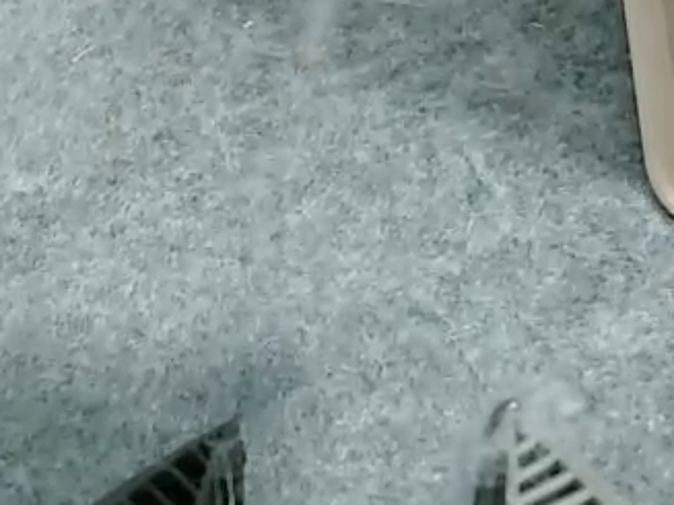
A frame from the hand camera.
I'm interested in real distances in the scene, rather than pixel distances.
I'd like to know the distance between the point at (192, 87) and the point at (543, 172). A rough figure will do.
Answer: About 82 millimetres.
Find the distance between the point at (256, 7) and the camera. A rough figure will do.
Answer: About 221 millimetres.
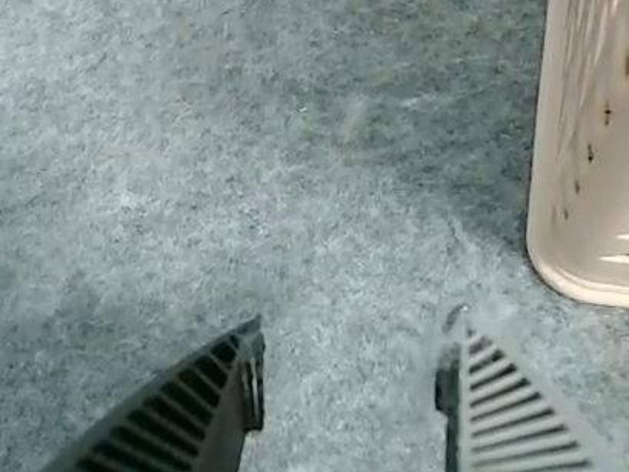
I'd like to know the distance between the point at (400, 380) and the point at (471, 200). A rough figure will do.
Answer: About 58 millimetres.
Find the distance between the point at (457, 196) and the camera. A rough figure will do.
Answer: About 211 millimetres.
